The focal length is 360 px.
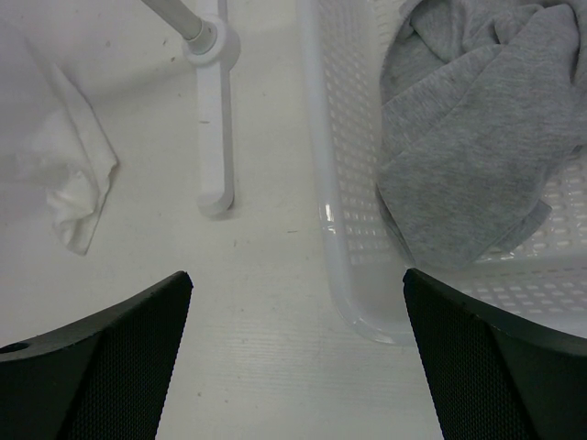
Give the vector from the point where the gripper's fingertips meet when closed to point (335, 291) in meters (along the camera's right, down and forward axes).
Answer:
(0.023, 0.024, 0.077)

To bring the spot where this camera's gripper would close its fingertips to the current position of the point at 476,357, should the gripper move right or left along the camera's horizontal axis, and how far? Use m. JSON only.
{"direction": "right", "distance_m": 0.045}

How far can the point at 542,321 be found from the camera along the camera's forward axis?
19.5 centimetres

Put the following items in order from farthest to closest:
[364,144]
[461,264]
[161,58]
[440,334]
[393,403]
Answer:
[161,58], [393,403], [364,144], [461,264], [440,334]

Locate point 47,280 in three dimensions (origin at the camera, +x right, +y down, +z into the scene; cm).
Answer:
(-32.1, 7.0, 45.1)

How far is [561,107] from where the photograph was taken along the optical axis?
0.193 meters

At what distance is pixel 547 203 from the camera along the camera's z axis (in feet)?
0.904

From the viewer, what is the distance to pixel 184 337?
1.246ft

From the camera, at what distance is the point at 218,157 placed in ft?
1.189

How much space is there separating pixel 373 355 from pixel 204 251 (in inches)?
7.77

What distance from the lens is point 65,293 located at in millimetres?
439

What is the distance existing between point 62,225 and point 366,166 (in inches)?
14.74

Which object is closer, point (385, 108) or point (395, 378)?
point (385, 108)

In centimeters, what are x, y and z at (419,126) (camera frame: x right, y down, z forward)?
(8.1, -6.7, 24.5)

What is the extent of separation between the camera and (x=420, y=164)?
238 mm

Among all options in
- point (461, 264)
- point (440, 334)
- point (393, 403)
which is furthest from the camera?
point (393, 403)

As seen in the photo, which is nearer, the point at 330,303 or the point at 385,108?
the point at 385,108

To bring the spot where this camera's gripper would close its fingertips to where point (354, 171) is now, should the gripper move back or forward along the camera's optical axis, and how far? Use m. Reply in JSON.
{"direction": "forward", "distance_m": 0.109}

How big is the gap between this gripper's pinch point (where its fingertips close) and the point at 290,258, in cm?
20.0

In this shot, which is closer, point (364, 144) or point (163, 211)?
point (364, 144)

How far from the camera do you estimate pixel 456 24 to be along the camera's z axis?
27.5 cm

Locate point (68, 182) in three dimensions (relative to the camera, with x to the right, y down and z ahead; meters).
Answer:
(-0.294, -0.054, 0.451)

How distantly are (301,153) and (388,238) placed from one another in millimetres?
129

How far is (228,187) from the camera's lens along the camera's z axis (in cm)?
36.3

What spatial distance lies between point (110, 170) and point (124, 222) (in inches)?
2.71

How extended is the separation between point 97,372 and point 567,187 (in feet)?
1.057

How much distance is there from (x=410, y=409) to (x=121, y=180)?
0.391 meters
